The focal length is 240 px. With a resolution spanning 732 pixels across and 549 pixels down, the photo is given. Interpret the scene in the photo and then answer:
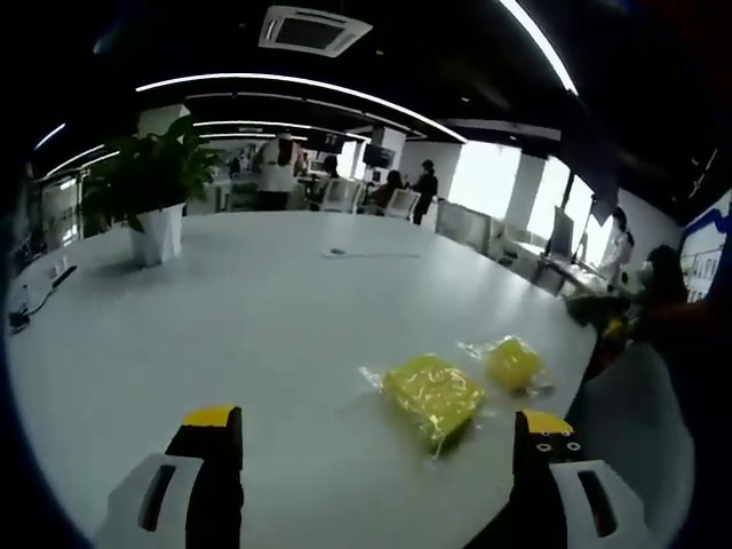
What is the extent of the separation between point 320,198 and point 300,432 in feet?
9.19

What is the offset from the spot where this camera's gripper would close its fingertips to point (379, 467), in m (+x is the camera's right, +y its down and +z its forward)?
(0.003, 0.093, 0.046)

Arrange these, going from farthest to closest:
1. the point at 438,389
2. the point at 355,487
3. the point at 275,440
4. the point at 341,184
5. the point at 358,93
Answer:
the point at 358,93
the point at 341,184
the point at 438,389
the point at 275,440
the point at 355,487

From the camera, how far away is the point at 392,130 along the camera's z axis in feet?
17.14

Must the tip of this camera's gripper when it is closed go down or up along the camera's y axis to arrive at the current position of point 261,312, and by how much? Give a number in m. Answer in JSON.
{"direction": "up", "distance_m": 0.030}

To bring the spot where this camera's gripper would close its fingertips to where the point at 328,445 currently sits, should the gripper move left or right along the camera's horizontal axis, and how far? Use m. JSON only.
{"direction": "left", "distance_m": 0.041}

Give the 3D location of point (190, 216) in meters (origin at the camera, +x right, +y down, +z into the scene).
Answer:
(-0.760, -0.332, 0.717)

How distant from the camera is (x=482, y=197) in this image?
4.62 meters

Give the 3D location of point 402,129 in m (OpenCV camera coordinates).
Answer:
(0.619, -4.469, 5.256)

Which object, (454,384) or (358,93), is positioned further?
(358,93)

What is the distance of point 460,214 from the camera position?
4.987ft

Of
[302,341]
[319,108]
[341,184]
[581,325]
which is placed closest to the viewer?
[302,341]

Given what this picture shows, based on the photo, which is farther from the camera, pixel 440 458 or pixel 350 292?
pixel 350 292

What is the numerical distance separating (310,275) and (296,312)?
13.9 centimetres

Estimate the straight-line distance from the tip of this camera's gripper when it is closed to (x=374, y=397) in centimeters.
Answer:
12.8

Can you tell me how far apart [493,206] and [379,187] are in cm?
269.2

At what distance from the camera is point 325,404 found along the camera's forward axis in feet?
0.72

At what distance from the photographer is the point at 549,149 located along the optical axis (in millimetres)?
3085

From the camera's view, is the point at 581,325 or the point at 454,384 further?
the point at 581,325

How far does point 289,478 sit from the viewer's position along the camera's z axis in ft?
0.47

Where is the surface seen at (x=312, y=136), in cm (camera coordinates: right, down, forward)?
(-88.3, -217.6, 263.5)

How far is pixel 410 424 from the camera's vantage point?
0.713 feet

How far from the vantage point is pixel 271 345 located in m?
0.27

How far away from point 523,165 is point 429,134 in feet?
8.54

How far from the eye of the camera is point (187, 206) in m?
2.05

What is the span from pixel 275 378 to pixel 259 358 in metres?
0.04

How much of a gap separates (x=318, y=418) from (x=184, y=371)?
0.527 feet
